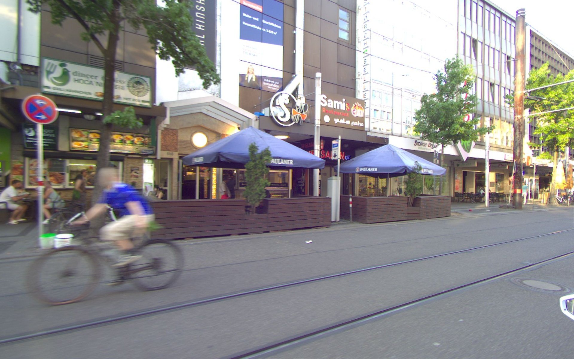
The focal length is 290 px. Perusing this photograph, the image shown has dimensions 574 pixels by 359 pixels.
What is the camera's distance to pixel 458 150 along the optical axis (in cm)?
1932

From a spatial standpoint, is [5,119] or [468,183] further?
[468,183]

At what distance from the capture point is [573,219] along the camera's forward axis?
1359 centimetres

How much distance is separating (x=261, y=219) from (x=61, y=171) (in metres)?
7.64

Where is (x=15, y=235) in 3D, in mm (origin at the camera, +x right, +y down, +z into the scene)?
(-6756, 1288, 7274)

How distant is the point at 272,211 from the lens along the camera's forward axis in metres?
9.41

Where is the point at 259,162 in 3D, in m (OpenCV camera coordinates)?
(-0.86, -0.53, 8.56)

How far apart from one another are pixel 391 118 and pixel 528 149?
1969 centimetres

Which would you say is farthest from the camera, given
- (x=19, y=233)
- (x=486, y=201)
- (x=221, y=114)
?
(x=486, y=201)

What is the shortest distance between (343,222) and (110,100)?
8708mm

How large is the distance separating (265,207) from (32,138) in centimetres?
817

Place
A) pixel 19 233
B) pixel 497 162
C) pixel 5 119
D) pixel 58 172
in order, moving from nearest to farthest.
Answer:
pixel 19 233
pixel 5 119
pixel 58 172
pixel 497 162

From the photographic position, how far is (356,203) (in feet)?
38.1

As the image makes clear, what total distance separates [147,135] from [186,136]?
1.66m

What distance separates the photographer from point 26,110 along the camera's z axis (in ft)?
20.4

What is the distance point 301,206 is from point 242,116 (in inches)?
202

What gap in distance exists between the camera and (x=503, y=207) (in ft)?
60.2

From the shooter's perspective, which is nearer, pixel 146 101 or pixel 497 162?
pixel 146 101

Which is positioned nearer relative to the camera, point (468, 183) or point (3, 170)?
point (3, 170)

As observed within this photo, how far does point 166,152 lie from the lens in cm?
1225

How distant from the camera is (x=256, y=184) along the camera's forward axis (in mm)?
8678

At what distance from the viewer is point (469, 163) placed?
22148mm

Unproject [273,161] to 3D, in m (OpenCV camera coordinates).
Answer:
(-0.49, -0.60, 9.31)
